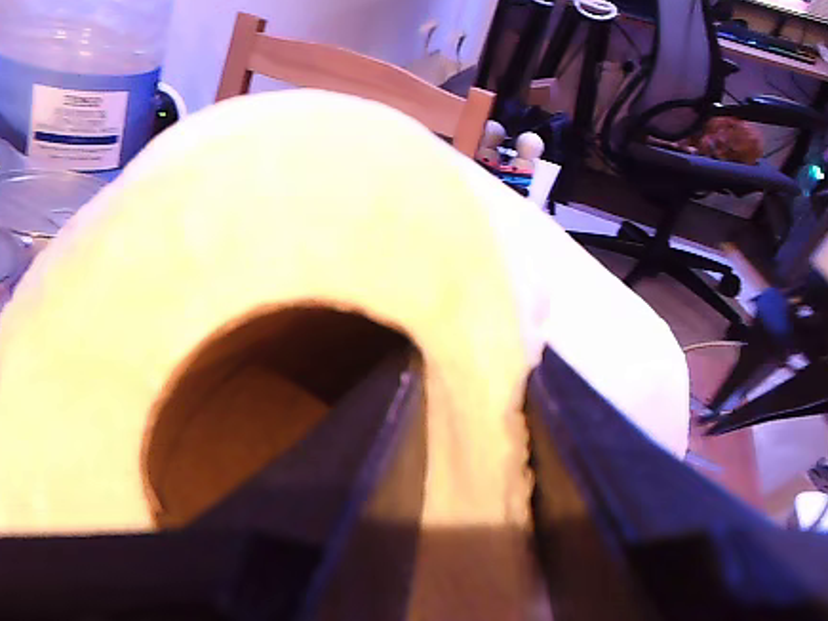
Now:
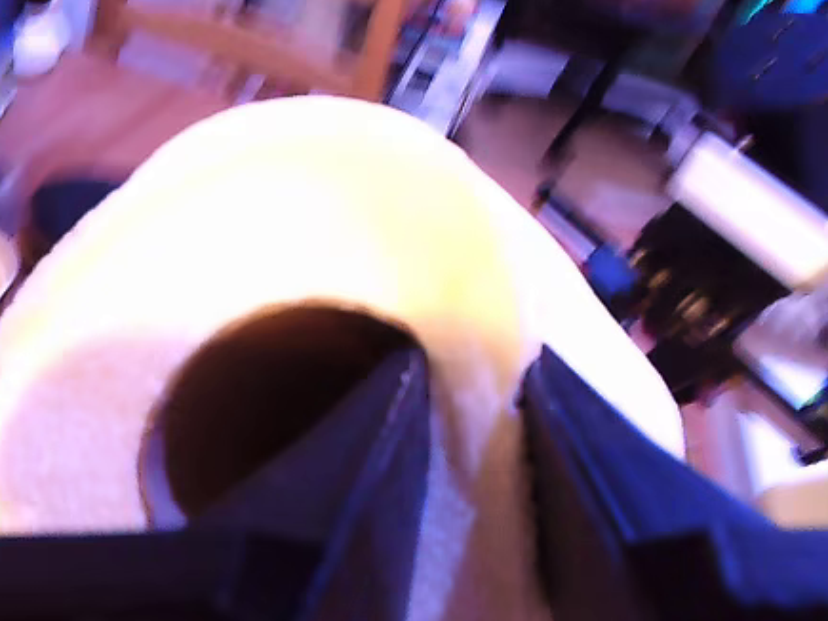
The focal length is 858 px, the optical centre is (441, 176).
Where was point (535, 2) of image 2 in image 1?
[601, 147]
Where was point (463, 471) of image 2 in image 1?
moved
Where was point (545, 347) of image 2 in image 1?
moved
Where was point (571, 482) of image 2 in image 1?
on the gripper
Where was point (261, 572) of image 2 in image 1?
on the gripper
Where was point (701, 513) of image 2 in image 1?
on the gripper
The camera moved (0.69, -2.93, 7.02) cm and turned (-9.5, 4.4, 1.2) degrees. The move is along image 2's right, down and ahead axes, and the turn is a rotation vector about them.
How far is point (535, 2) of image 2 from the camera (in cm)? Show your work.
Same point in image 1: (601, 147)
Lens distortion: small
With the camera's turn undone = (601, 147) rotated by (9.5, -4.4, -1.2) degrees = (534, 1)
Disparity in x = 534 − 535 = -1 px, too small to triangulate
Depth ≈ 242.4 cm
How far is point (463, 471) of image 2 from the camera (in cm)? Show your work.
Same point in image 1: it moved, so can't triangulate
Depth ≈ 11.6 cm
